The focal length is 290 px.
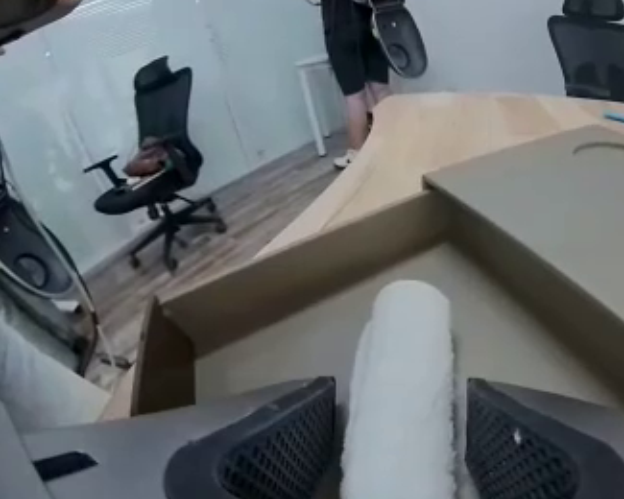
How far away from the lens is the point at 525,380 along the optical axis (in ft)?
0.288

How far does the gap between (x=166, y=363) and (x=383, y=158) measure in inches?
10.25

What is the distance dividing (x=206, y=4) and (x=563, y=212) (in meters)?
2.555

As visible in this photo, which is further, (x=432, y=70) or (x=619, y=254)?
(x=432, y=70)

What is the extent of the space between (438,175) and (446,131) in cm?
22.5

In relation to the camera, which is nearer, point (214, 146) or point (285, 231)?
point (285, 231)

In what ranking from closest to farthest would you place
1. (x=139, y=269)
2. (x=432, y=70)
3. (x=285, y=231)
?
(x=285, y=231)
(x=139, y=269)
(x=432, y=70)

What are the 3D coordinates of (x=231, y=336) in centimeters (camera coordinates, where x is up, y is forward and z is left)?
(-4.8, 16.1, 4.5)

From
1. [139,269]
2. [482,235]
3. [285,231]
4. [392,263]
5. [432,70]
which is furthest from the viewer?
[432,70]

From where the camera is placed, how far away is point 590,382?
0.072 metres

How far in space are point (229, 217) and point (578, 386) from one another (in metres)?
1.939

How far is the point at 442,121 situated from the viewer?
0.346 m

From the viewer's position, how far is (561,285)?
7.5 cm

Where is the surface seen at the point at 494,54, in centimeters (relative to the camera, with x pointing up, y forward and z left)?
(137.9, 148.9, -118.1)

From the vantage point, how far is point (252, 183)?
2235 mm

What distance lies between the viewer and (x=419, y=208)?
147 mm

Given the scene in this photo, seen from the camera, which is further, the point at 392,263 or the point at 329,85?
the point at 329,85

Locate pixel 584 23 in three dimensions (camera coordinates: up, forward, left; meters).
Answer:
(1.060, 0.713, -1.155)

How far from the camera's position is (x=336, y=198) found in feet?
0.815

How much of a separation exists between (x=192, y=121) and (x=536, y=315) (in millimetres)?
2384

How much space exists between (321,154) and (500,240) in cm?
236.5

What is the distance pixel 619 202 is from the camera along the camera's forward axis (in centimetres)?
8.6

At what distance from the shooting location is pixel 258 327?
16.1cm
